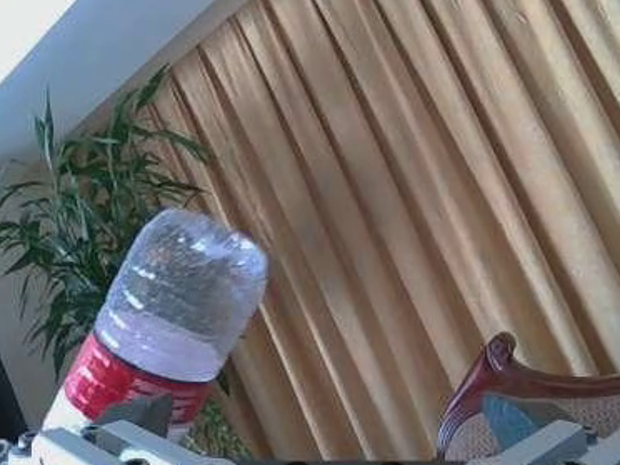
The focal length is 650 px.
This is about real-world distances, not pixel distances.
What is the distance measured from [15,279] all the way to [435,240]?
5.622 ft

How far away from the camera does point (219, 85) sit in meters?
2.674

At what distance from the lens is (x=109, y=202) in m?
2.208

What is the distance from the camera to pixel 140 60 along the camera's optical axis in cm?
246.9

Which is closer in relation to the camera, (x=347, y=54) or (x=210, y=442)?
(x=210, y=442)

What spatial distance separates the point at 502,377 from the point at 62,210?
146.2 cm

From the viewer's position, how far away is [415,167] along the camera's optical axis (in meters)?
2.283

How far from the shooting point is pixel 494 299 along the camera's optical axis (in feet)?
7.177

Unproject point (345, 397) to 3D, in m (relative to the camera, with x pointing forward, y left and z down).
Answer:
(2.512, -0.139, 0.640)

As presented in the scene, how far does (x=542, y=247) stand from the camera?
6.846 feet

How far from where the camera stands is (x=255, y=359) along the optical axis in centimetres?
273.8

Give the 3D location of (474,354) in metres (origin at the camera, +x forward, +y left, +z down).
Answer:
(2.245, -0.565, 0.420)

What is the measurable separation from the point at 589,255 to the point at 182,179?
1.642 m

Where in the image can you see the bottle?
(174,309)

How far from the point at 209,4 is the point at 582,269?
1.534m

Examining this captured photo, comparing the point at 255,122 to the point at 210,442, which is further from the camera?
the point at 255,122

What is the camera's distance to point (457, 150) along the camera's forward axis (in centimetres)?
219.9

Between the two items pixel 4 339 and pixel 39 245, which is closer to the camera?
pixel 39 245
